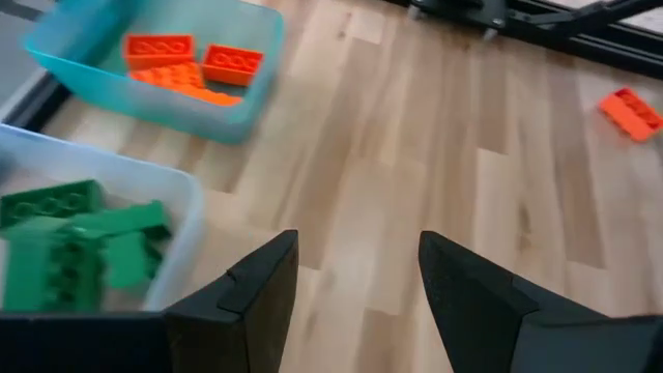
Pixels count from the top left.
How far from the green blocks located at x=73, y=244 is pixel x=70, y=282?
Answer:
2.3 cm
How far from the red blocks located at x=188, y=62 is pixel x=625, y=233?
Answer:
47.0 cm
How far from the red block located at x=632, y=112 is pixel x=286, y=302?
Answer:
47.8 cm
How far from pixel x=632, y=74 is pixel x=278, y=229?
Answer:
51.2 cm
How far from pixel x=34, y=235 is pixel x=552, y=299?
Answer:
24.1 cm
What is the depth value of pixel x=286, y=302?
Answer:
8.6 cm
